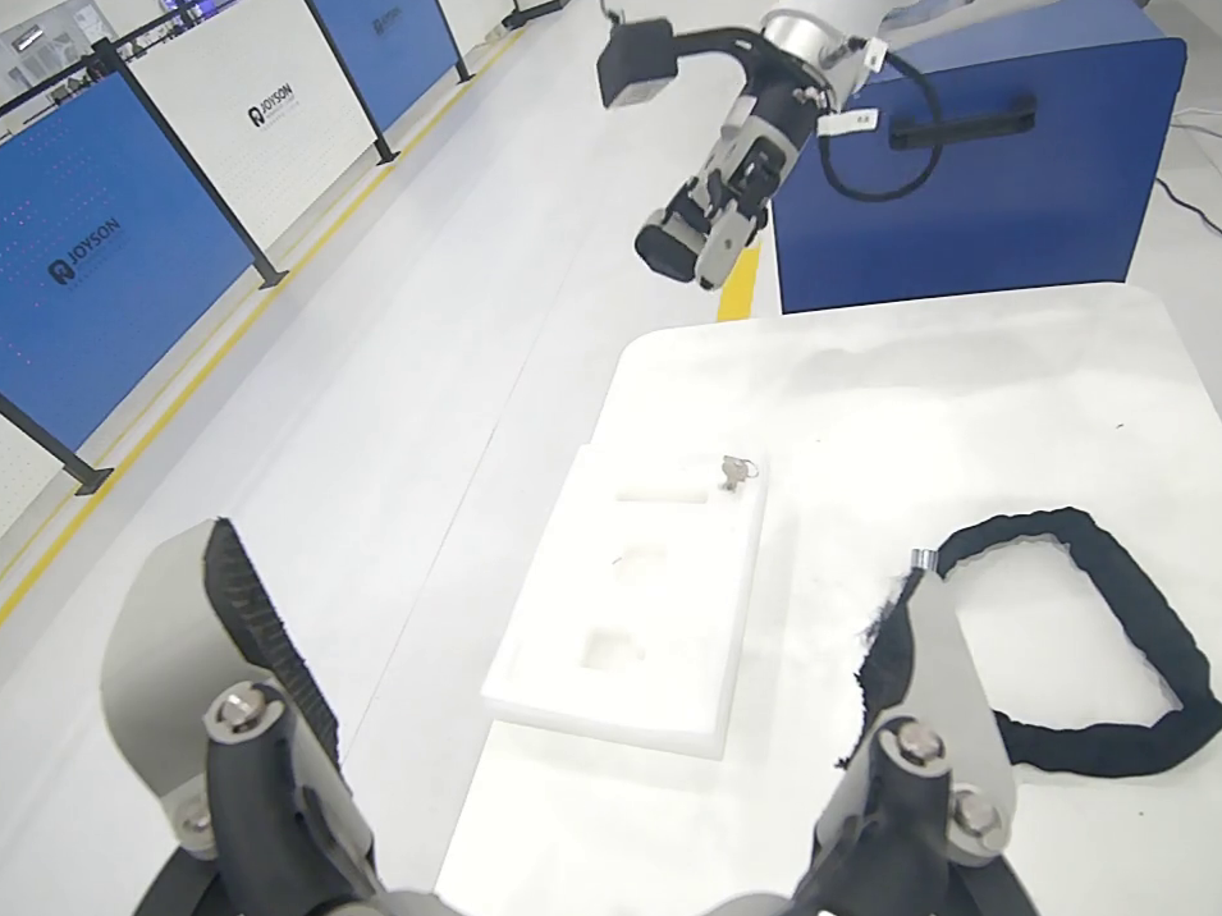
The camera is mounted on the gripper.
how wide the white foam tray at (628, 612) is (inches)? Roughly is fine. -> 8
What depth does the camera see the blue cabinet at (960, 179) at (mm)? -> 659
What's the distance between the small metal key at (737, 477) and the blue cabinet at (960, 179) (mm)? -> 444
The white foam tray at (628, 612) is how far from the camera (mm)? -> 537
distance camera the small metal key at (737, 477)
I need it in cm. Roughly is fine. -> 59
